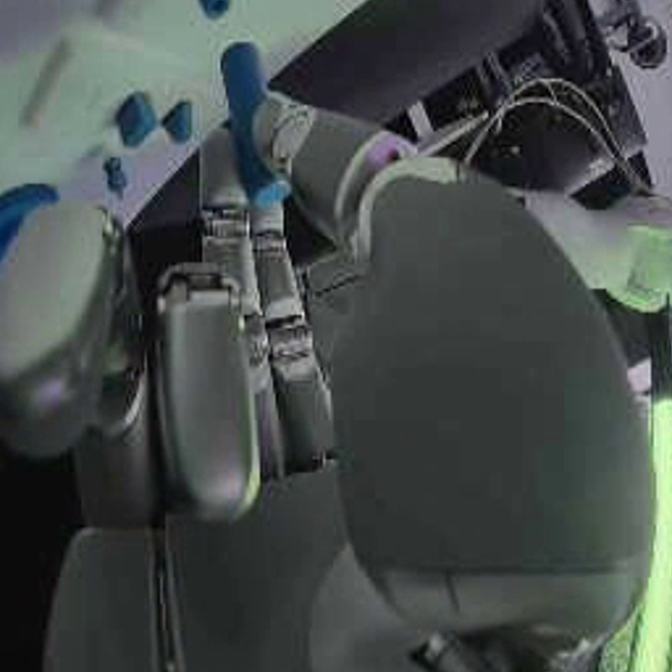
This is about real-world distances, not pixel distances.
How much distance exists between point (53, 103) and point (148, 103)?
55mm

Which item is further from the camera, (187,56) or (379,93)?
(379,93)

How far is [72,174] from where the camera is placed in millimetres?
193

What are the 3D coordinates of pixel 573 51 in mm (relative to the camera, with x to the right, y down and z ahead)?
(403, -366, 429)

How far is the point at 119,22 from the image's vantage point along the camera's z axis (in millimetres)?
113

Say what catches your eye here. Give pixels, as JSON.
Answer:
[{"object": "blue cylindrical peg", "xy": [240, 82]}]

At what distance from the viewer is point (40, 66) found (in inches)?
4.15

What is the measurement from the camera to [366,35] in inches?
10.31

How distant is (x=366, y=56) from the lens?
0.300 meters

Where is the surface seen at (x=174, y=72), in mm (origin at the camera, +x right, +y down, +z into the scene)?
(-95, -118, 167)

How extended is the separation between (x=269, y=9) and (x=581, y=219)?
41.4 centimetres

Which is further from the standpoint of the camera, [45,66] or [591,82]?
[591,82]

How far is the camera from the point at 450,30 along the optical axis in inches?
13.21

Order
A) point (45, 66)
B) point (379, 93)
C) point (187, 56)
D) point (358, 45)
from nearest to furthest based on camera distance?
point (45, 66)
point (187, 56)
point (358, 45)
point (379, 93)

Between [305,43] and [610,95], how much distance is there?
55.7 centimetres

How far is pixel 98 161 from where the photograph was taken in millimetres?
200

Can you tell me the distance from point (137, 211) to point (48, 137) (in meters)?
0.190

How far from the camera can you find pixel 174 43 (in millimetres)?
146
